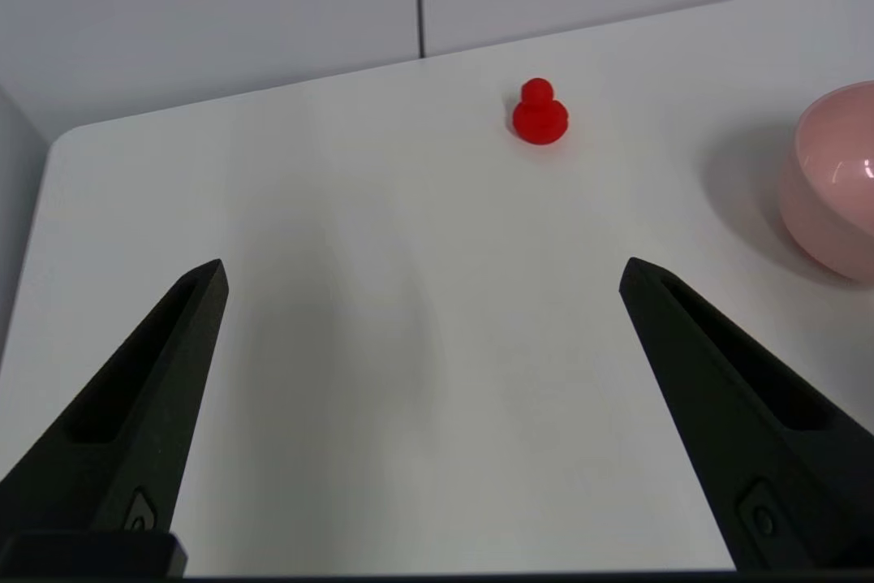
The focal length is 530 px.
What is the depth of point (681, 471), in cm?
30.9
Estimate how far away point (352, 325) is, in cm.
37.9
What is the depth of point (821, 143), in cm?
37.0
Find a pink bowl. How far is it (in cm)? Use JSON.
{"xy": [843, 169], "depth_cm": 38.4}
